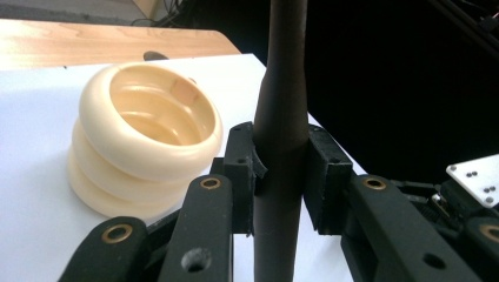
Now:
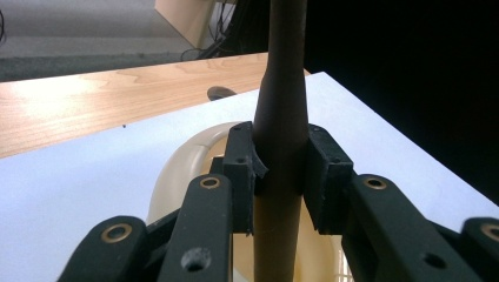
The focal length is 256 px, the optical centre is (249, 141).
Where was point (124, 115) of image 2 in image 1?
[65, 61]
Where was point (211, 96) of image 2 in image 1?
[146, 59]
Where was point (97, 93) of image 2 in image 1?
[40, 39]
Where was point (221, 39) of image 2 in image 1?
[175, 13]
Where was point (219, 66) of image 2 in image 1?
[158, 35]
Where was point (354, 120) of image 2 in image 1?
hidden
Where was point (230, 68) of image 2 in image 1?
[168, 38]
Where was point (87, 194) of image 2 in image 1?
[32, 109]
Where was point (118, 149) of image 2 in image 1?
[59, 83]
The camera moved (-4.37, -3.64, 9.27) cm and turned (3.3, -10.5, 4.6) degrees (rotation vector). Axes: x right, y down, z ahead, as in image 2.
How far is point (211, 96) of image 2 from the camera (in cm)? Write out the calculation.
In image 1: (146, 59)
Lens distortion: small
With the camera's turn undone = (146, 59) rotated by (-3.3, 10.5, -4.6) degrees = (193, 85)
Shift in x = 193 - 211 = -18 px
Pixels from centre = 193 - 249 = -56 px
Depth = (focal length × move right - pixels from centre × move ahead) / shift = (256 × (-4.37) - (-56) × 9.27) / (-18) = (-1118.72 - (-519.12)) / (-18) = -599.6 / (-18) = 33.3 cm
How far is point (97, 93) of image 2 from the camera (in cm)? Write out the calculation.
In image 1: (40, 39)
Lens distortion: small
With the camera's turn undone = (40, 39) rotated by (-3.3, 10.5, -4.6) degrees = (106, 79)
Shift in y = 79 - 93 = -14 px
Pixels from centre = 79 - 141 = -62 px
Depth = (focal length × move down - pixels from centre × move ahead) / shift = (256 × (-3.64) - (-62) × 9.27) / (-14) = (-931.84 - (-574.74)) / (-14) = -357.1 / (-14) = 25.5 cm
